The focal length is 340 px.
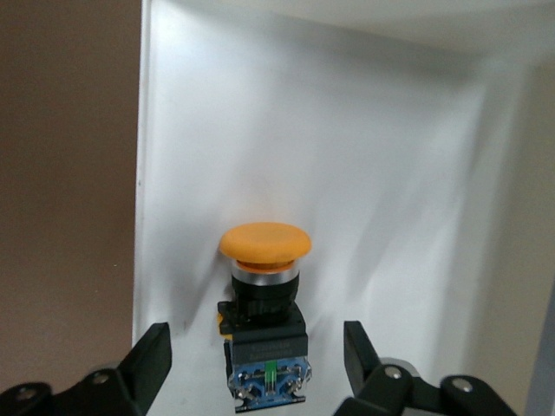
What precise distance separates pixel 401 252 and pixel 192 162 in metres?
0.123

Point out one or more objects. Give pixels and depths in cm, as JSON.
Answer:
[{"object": "open white drawer", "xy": [364, 173], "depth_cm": 17.4}]

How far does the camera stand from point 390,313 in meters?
0.196

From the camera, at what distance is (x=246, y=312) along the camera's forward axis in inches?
5.61

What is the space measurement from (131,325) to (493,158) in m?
0.382

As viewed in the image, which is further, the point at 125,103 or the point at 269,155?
the point at 125,103

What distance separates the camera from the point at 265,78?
153 millimetres

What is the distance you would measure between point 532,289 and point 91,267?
38.1 centimetres

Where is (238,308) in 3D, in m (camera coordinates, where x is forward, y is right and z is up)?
(0.145, -0.018, -0.043)

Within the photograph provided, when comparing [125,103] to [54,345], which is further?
[54,345]

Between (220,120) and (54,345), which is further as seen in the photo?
(54,345)

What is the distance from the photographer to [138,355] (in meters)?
0.122

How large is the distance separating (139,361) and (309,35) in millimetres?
152

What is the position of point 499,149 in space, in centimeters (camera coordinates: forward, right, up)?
(18.8, 12.4, 3.4)

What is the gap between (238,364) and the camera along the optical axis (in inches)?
5.49

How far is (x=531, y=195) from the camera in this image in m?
0.180

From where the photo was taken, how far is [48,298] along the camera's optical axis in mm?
352

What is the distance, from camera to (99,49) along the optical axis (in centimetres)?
31.6
